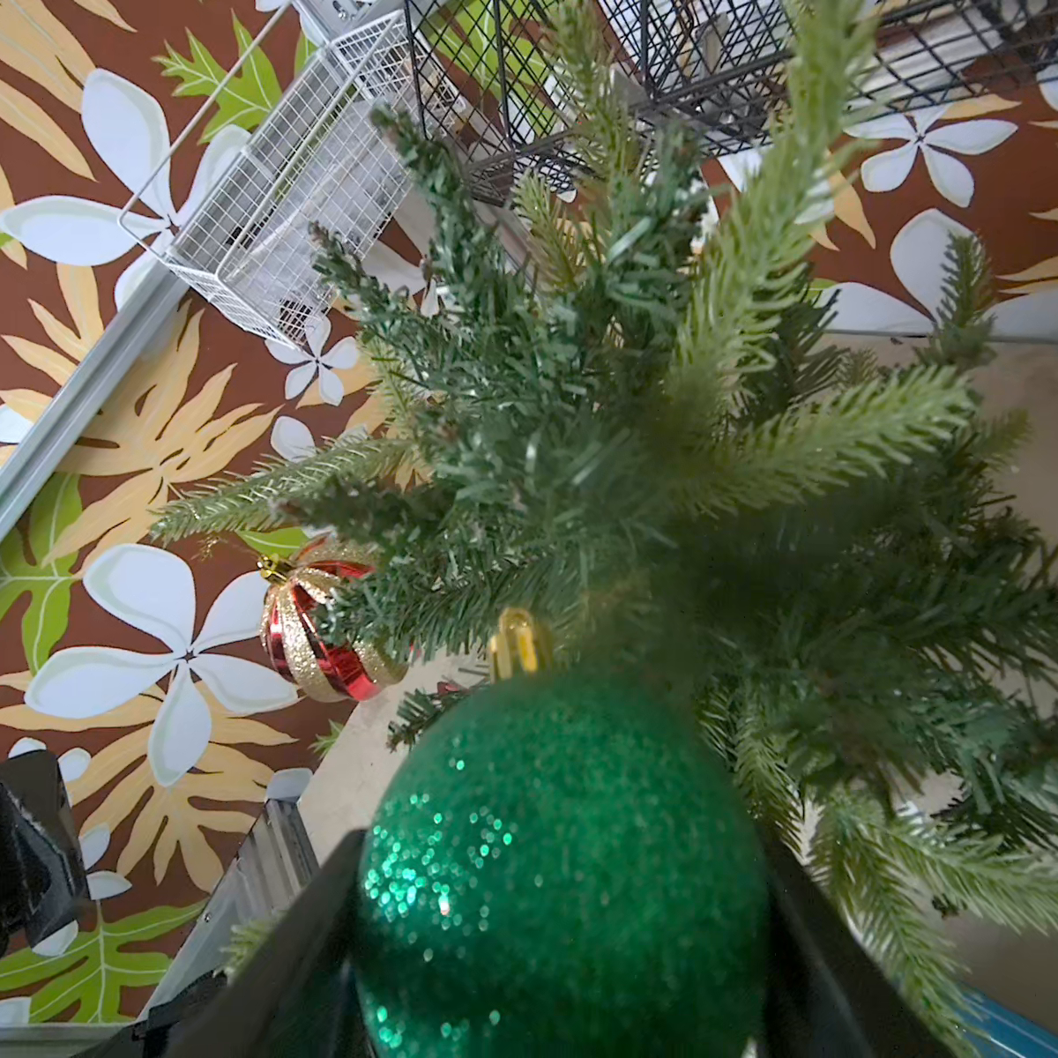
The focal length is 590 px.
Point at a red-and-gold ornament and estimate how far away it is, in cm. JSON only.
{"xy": [333, 674], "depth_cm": 25.8}
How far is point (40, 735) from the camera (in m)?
0.602
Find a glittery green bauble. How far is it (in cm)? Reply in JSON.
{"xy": [562, 923], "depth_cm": 6.5}
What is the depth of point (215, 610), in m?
0.672
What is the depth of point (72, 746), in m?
0.620
